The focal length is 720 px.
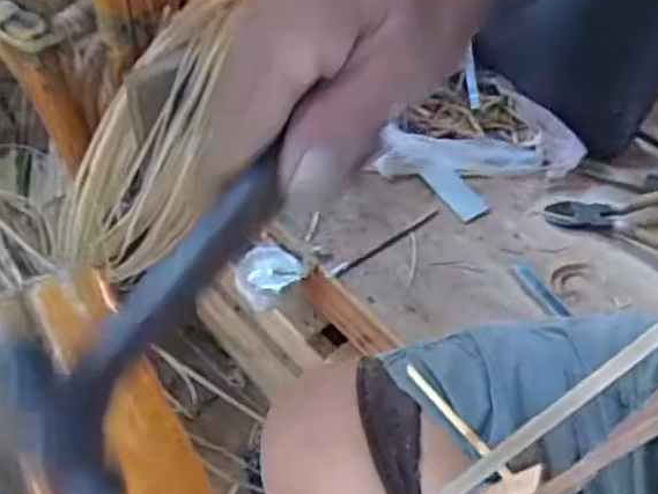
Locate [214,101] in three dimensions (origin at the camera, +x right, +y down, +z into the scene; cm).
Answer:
(-9.9, -12.6, 61.9)

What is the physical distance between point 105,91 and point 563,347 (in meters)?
0.461

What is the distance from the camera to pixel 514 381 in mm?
421

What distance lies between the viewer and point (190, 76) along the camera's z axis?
0.609m

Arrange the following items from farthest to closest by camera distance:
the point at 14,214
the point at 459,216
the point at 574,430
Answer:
1. the point at 14,214
2. the point at 459,216
3. the point at 574,430

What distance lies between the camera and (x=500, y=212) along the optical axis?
0.642 metres

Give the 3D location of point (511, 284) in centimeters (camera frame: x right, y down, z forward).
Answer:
(15.1, 3.1, 59.2)

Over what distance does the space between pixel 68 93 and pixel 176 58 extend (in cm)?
11.8

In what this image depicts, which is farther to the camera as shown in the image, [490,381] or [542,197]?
[542,197]

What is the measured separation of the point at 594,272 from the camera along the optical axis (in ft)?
1.980

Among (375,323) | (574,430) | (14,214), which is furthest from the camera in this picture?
(14,214)

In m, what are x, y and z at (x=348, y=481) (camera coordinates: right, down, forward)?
(0.012, 0.140, 0.427)

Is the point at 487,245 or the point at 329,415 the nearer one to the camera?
the point at 329,415

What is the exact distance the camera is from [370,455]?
0.421 meters

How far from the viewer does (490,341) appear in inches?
17.74

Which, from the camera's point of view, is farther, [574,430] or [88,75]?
[88,75]

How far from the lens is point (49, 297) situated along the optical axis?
0.815 ft

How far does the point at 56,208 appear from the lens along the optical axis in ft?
3.120

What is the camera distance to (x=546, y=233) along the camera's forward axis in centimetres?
63.1

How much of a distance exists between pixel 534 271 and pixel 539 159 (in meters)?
0.119

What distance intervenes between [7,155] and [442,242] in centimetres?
73.7

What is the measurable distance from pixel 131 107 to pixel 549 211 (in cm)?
37.6

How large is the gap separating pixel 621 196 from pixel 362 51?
0.514m
